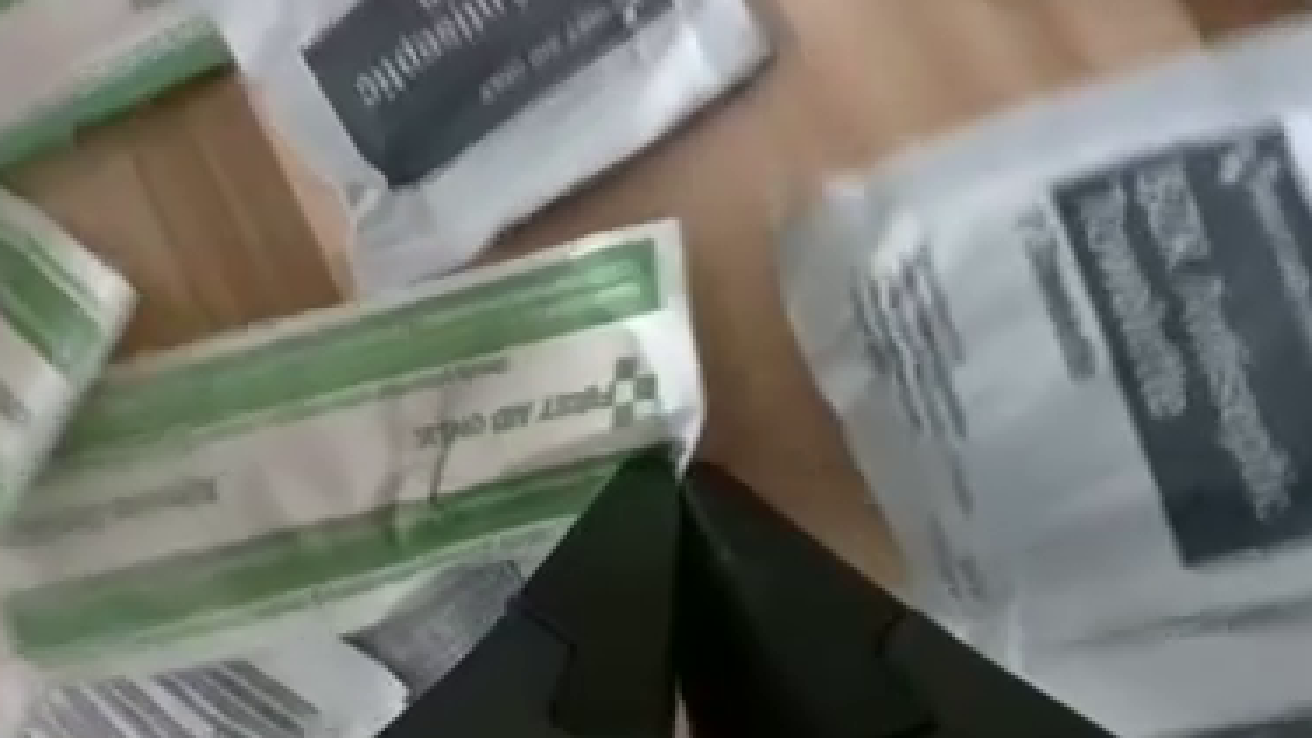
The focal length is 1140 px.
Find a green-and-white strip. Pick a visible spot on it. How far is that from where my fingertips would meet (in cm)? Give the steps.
Where the fingertips would meet: pixel (696, 529), depth ~ 11.0 cm
Green-and-white strip: pixel (323, 456), depth ~ 12.4 cm
Forward = object depth - fingertip depth = 12.4 - 11.0 = 1.4 cm
Right of the fingertips ~ -3.9 cm
Down from the fingertips ~ -0.5 cm
Distance = sqrt(forward**2 + right**2 + down**2) = sqrt(1.4**2 + (-3.9)**2 + (-0.5)**2) = 4.2 cm
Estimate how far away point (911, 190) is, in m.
0.107
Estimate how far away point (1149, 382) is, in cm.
10.0
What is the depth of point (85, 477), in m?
0.133
